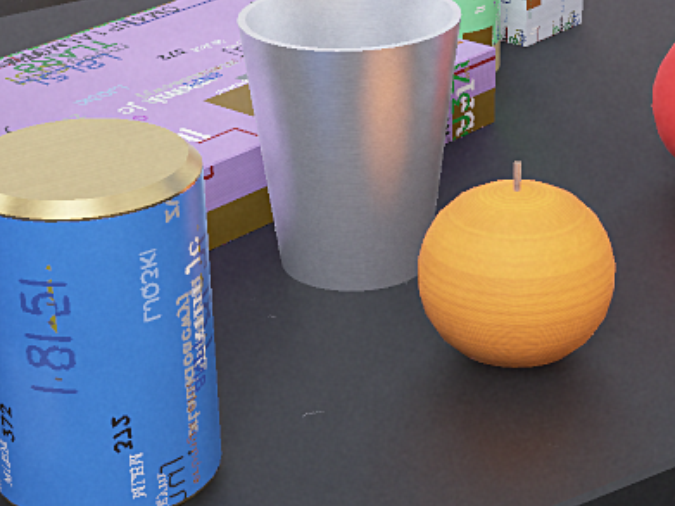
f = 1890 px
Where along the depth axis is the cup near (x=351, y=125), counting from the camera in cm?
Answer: about 69.0 centimetres
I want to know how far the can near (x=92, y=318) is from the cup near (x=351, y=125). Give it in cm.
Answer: about 17.5 centimetres
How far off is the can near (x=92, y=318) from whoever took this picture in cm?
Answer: about 54.6 centimetres
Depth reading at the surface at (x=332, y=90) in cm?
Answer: about 68.3 centimetres
